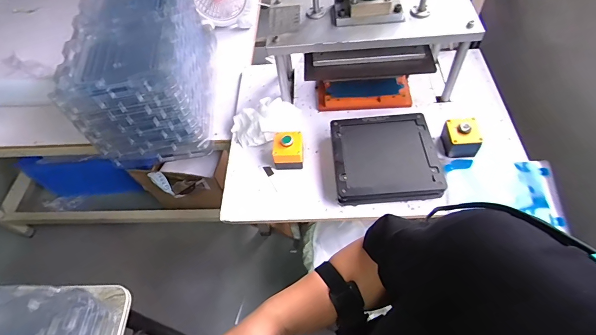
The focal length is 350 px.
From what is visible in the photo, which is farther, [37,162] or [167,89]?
[37,162]

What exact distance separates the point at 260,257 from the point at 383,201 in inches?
32.28

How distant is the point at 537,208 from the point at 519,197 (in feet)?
0.135

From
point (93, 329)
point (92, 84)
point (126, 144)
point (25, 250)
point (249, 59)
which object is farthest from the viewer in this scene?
point (25, 250)

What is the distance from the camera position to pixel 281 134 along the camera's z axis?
0.842m

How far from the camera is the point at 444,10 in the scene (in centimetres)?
82.1

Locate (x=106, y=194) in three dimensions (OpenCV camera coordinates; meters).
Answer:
(-0.839, 0.121, 1.513)

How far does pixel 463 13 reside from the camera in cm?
82.3

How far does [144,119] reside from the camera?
32.88 inches

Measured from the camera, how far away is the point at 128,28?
0.878 metres

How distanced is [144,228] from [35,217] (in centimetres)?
43.3

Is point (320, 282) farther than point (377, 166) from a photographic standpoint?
No

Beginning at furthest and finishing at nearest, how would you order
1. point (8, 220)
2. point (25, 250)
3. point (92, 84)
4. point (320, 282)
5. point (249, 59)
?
point (25, 250) > point (8, 220) > point (249, 59) > point (92, 84) > point (320, 282)

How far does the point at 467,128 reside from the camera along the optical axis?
82.4 centimetres

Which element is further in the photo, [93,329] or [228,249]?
[228,249]

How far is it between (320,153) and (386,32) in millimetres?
332

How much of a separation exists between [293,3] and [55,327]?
0.843m

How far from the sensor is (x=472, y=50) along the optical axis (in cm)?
111.0

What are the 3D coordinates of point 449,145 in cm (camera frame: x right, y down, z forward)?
(36.9, -5.3, 84.2)

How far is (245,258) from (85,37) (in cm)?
98.0

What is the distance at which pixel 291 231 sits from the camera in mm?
1398

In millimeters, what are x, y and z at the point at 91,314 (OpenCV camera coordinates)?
(-361, 256, 603)

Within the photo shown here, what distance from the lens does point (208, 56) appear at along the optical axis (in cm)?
109.6
